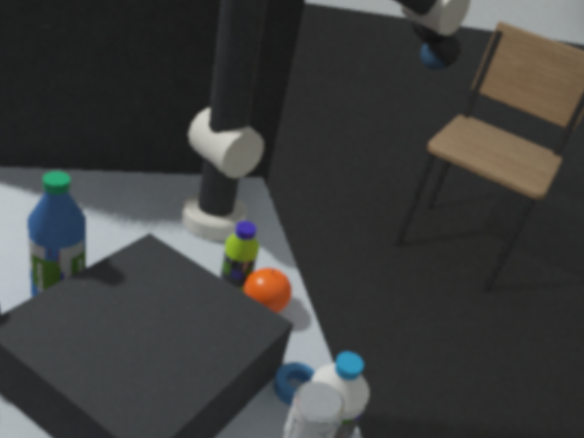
depth to the box at [134, 362]:
67.1 centimetres
depth to the surface at [381, 278]:
221.5 centimetres
depth to the surface at [158, 362]:
67.7 centimetres
depth to the surface at [195, 246]:
100.3 centimetres
depth to the surface at [190, 437]:
64.8 centimetres
depth to the surface at [280, 403]:
77.8 centimetres
Euclidean the surface at [195, 246]–the box at [134, 362]:
35.1 centimetres
measured depth of the surface at [36, 340]:
67.0 centimetres
